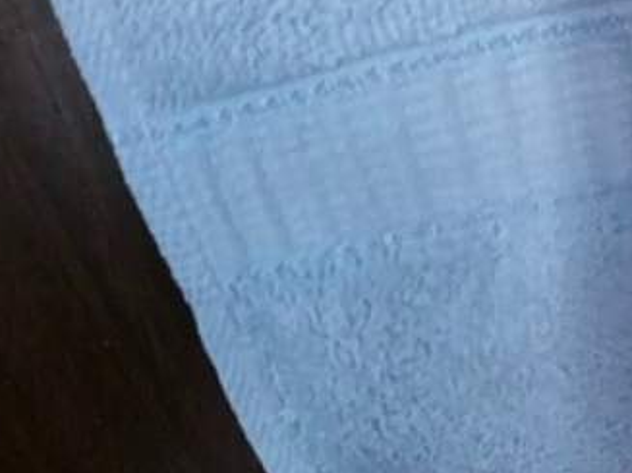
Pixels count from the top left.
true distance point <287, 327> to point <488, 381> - 1.1 inches
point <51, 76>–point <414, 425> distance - 2.7 inches
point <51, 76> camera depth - 3.0 inches
